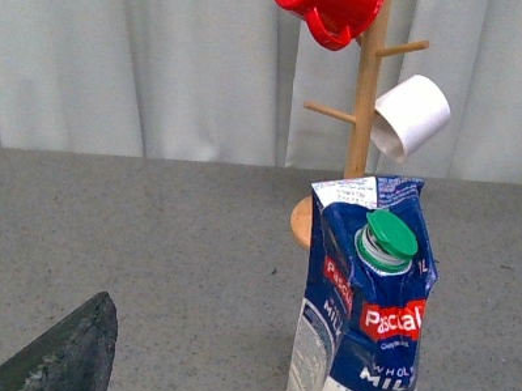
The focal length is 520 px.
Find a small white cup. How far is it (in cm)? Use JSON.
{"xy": [411, 111], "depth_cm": 51.5}
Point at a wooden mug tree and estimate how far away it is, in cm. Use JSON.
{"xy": [374, 51], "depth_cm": 47.4}
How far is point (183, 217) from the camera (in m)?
0.608
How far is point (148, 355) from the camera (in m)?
0.438
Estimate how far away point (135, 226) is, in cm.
58.8
